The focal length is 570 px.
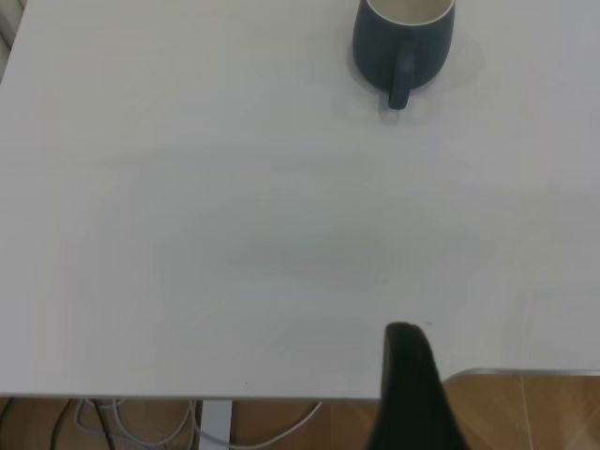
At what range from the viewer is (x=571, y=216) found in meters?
0.52

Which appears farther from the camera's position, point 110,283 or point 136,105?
point 136,105

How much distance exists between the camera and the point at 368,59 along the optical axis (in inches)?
22.02

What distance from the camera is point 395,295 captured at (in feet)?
1.62

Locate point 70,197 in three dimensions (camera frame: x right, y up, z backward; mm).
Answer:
(-218, 32, -536)

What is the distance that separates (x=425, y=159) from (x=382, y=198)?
60mm

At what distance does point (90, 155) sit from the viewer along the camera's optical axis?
555mm

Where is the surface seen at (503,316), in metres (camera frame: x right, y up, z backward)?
(0.166, -0.071, -0.485)

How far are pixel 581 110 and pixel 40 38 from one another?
562 mm

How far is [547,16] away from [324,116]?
0.894 feet

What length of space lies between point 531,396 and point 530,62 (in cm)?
92.8

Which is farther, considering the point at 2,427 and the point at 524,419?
the point at 524,419

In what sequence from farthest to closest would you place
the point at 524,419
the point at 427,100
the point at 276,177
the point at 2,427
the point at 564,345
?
the point at 524,419
the point at 2,427
the point at 427,100
the point at 276,177
the point at 564,345

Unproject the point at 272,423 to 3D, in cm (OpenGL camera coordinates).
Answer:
(-7.1, -39.9, -120.1)

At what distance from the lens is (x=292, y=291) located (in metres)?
0.50

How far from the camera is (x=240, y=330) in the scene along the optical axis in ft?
1.58

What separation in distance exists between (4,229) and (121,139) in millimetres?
134

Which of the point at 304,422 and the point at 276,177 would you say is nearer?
the point at 276,177

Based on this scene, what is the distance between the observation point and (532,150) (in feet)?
1.81

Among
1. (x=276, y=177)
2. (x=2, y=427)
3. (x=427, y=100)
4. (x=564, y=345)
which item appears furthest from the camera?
(x=2, y=427)

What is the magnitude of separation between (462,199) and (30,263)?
0.39 meters

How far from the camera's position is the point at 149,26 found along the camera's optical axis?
622mm

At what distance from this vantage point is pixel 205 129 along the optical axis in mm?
567
